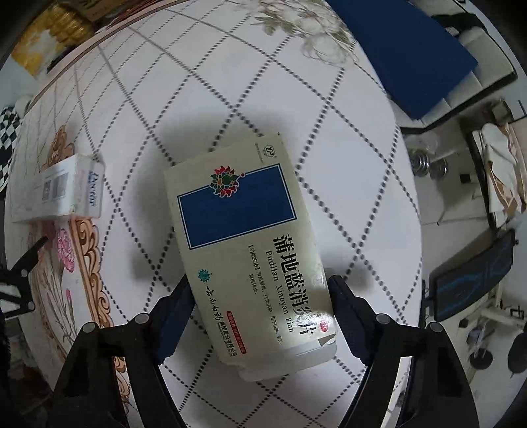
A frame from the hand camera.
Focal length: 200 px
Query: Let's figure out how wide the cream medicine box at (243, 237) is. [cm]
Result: 6.4
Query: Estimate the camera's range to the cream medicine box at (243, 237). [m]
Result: 0.094
